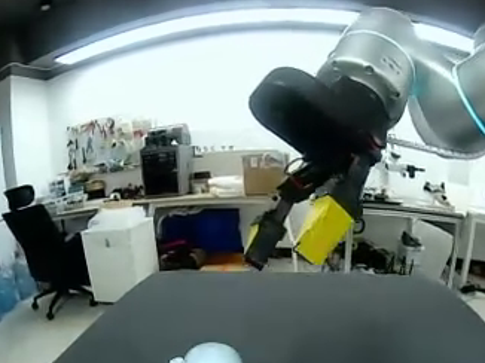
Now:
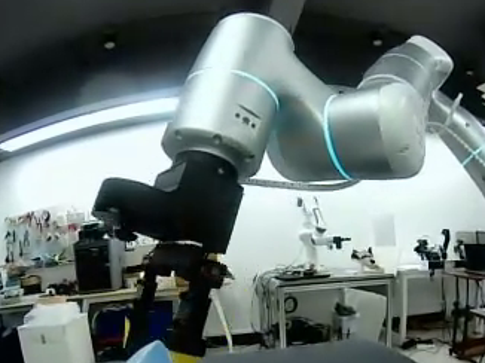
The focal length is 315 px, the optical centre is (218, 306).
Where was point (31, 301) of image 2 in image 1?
[96, 205]
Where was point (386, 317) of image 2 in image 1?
[450, 256]
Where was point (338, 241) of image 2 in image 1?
[411, 170]
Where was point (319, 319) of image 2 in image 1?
[384, 245]
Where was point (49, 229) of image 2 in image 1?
[114, 136]
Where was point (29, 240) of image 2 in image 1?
[92, 147]
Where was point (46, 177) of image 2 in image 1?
[110, 86]
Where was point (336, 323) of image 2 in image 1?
[401, 252]
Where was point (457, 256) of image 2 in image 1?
out of view
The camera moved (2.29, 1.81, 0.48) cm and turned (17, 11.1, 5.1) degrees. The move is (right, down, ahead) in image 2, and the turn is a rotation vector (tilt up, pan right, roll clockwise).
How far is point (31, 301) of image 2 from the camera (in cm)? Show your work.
Match in image 1: (96, 205)
Lens distortion: too large to triangulate
Estimated depth: about 255.9 cm
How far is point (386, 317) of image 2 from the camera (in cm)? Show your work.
Match in image 1: (450, 256)
Lens distortion: too large to triangulate
Estimated depth: about 238.6 cm
